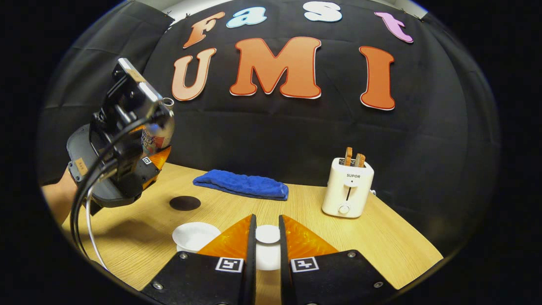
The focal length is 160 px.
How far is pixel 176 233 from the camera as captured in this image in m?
0.18

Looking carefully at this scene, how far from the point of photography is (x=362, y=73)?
0.43 meters

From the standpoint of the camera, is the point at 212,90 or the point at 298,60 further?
the point at 212,90

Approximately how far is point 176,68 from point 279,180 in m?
0.91

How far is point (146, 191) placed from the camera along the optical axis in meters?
0.40

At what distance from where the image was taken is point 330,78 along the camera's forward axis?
0.48 m

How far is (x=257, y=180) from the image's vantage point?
0.61 m

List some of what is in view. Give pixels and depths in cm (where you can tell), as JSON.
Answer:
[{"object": "dark round coaster", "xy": [184, 203], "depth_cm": 39.6}, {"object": "white teacup lid", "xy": [268, 235]}, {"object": "folded blue towel", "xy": [242, 184], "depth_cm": 55.3}, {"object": "wooden table", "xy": [342, 242], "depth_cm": 26.0}, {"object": "cream toaster", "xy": [347, 188], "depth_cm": 34.7}]

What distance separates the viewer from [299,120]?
1.824ft

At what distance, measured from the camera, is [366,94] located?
0.44 m

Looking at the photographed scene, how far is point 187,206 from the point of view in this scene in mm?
383

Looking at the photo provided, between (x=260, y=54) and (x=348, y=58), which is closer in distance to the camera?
(x=348, y=58)

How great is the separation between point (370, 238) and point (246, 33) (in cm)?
98.0

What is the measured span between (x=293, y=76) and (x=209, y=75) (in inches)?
15.64

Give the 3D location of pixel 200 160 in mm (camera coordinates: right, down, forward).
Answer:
(-338, 48, 700)

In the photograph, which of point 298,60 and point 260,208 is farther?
point 298,60

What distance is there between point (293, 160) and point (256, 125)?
21.4 centimetres

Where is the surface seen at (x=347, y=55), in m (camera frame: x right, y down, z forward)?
(0.294, -0.409, 0.430)
